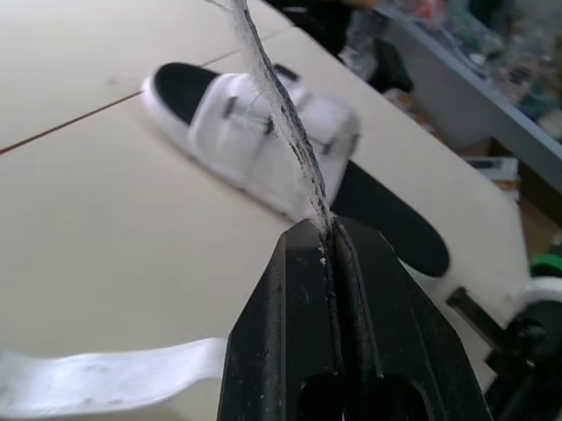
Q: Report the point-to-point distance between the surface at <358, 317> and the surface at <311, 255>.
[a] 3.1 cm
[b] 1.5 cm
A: [b]
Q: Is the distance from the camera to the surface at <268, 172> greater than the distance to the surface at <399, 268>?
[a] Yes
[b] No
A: [a]
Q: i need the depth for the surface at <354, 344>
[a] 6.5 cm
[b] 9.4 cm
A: [a]
